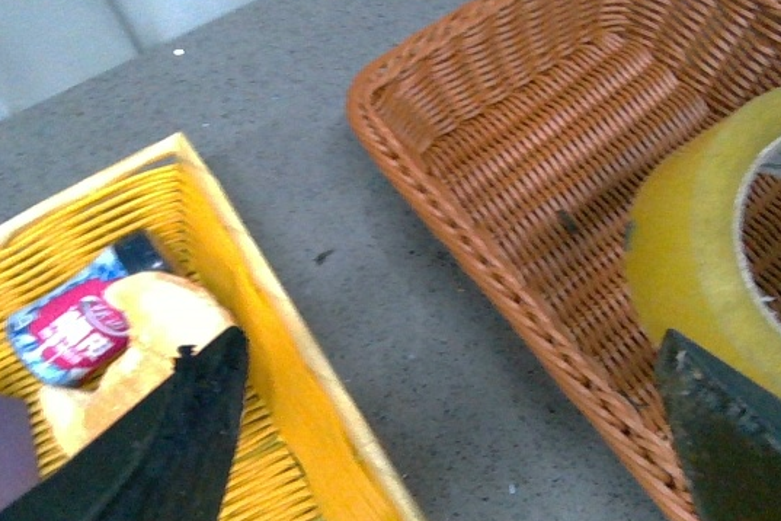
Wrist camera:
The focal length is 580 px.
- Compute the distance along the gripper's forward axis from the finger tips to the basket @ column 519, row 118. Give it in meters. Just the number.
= 0.271
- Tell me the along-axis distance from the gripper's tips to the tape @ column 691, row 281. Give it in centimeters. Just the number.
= 10.0
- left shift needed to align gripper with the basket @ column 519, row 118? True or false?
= false
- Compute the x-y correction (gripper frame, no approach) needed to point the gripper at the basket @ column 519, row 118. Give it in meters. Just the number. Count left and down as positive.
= [-0.070, 0.046]
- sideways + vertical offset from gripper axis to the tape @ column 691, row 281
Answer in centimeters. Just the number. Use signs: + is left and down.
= [-10.1, 5.2]
